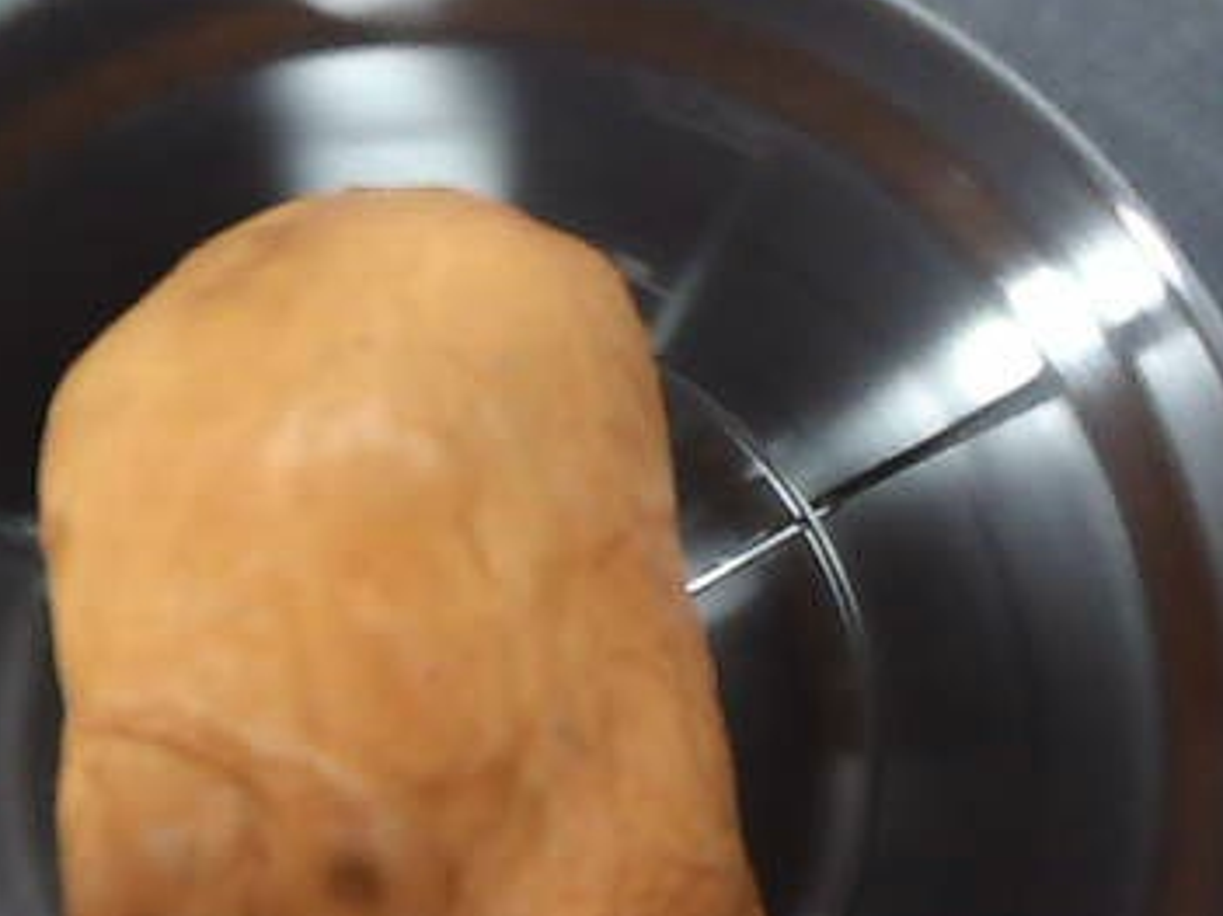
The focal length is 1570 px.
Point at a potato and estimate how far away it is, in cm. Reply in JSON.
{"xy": [398, 799], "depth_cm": 9.6}
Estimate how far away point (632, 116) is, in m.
0.155
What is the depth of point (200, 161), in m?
0.153
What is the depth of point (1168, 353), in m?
0.143
